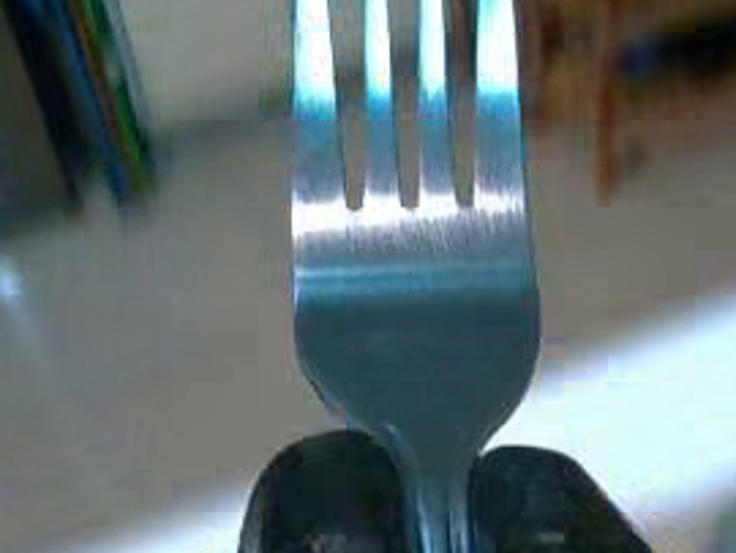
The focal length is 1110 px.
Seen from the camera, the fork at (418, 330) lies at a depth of 4 inches.
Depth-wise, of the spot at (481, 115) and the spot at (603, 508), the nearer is the spot at (603, 508).
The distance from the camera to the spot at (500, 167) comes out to 5 inches.
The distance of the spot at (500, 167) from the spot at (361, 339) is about 1 inch.
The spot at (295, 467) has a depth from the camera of 3 inches.
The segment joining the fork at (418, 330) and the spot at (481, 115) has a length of 1 inch.
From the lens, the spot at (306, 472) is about 3 inches away.
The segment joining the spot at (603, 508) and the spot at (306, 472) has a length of 1 inch.
